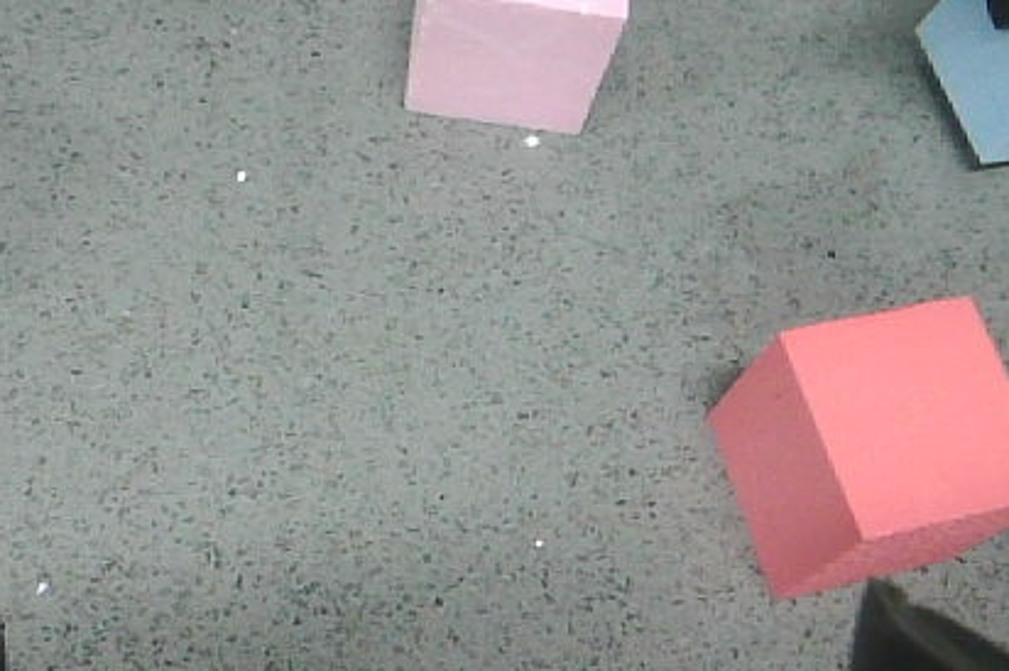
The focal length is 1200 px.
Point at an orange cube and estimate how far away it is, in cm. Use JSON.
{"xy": [877, 442], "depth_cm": 32.0}
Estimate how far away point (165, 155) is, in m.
0.398
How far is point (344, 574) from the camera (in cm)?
34.8
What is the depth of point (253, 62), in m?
0.418
